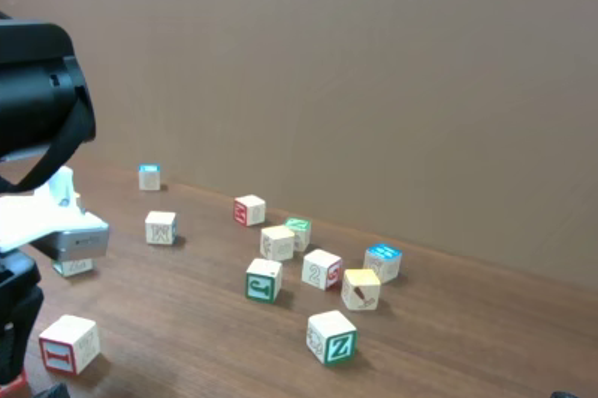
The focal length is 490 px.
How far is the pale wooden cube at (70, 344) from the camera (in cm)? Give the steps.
Physical size ~ 4.3 cm
Edges: (39, 338), (99, 350)
Apparent size = sqrt((99 - 39)**2 + (350 - 338)**2) = 61 px
Distance = focal length * physical size / apparent size = 490 * 4.3 / 61 = 34.5 cm
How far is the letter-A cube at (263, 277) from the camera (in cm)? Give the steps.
Physical size ~ 4.1 cm
Edges: (260, 301), (267, 260)
Apparent size = sqrt((267 - 260)**2 + (301 - 260)**2) = 42 px
Distance = focal length * physical size / apparent size = 490 * 4.1 / 42 = 47.8 cm
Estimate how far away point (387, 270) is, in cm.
53.4
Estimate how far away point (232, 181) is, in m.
0.736
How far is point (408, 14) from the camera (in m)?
0.552
